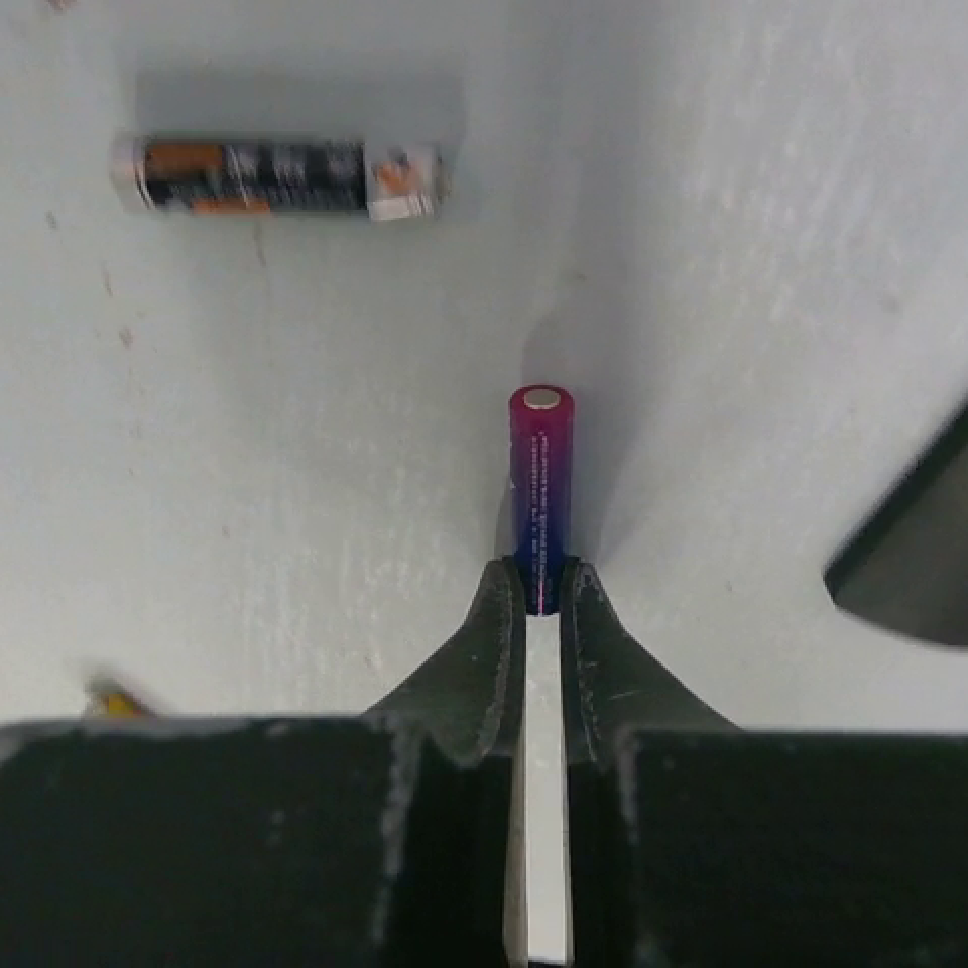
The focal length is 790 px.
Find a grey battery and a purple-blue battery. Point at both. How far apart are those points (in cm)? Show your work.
Grey battery: at (206, 176), depth ≈ 10.1 cm
Purple-blue battery: at (541, 412), depth ≈ 12.4 cm
Gap in the image plane ≈ 5.2 cm
Depth gap = 12.4 - 10.1 = 2.3 cm
Straight-line distance = √(gap in the image plane² + depth gap²) = √(5.2² + 2.3²) = 5.7 cm
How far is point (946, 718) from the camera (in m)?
0.182
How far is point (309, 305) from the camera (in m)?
0.121
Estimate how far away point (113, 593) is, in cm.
16.0
